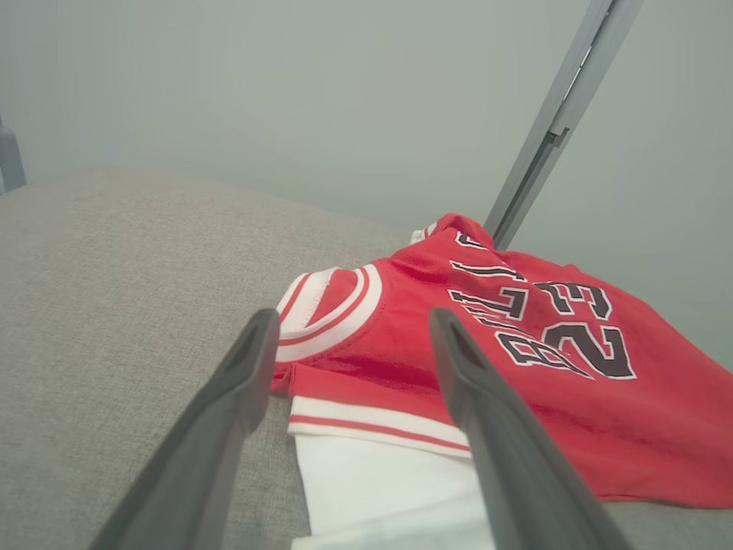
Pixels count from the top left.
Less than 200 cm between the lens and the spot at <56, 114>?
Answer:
yes
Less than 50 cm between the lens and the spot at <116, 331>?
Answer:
yes
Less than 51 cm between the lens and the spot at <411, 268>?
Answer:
yes
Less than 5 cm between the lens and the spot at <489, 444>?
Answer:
no
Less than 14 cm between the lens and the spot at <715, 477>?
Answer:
no
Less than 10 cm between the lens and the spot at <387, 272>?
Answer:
no
